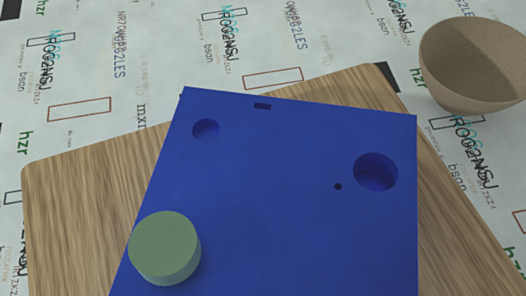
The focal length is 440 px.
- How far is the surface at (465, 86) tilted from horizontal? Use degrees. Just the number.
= 0
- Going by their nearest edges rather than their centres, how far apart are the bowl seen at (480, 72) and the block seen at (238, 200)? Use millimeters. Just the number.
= 44
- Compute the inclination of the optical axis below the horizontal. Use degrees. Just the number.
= 57
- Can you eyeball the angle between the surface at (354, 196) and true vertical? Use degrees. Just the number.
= 90
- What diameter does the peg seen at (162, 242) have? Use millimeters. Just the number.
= 43
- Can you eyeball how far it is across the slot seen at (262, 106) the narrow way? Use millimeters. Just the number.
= 6
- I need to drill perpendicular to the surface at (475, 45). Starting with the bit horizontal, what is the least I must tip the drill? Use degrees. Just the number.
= 28
